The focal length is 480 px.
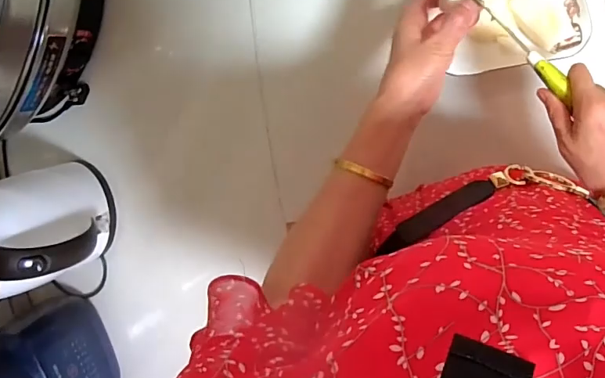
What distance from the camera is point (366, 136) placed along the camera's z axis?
1.267 ft

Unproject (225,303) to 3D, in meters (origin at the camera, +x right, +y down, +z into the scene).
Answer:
(-0.053, 0.074, 0.315)

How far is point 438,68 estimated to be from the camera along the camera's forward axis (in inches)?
14.86

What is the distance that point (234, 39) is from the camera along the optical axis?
59.3cm

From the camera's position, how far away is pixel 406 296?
0.194m

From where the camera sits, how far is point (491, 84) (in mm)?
508

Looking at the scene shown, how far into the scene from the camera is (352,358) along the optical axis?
180mm

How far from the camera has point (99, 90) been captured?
69.8cm

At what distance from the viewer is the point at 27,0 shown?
0.504 metres

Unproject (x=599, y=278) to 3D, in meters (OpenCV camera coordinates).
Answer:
(0.129, 0.038, 0.180)

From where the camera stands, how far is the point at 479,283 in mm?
190
